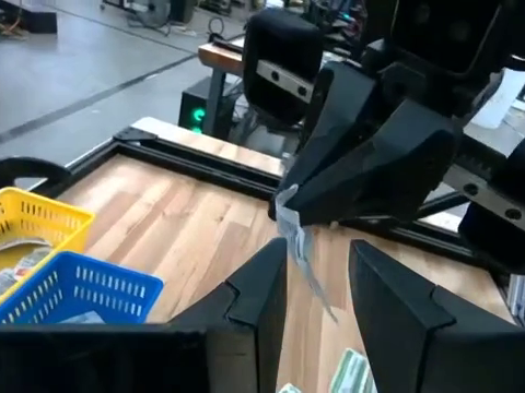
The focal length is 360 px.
### Straight-line distance, gripper fingertips to the blue bin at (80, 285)?
About 358mm.

